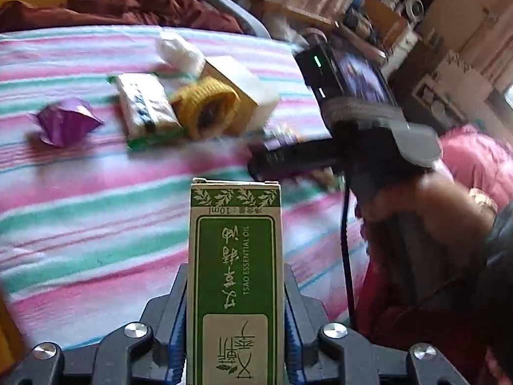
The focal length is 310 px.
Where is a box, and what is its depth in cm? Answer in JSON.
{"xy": [236, 293], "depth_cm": 8.6}
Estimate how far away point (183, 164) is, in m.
0.291
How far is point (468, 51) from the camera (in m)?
2.003
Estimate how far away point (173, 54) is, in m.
0.385
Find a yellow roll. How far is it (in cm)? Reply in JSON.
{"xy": [206, 107], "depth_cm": 29.2}
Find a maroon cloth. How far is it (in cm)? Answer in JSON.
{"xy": [131, 2], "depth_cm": 53.8}
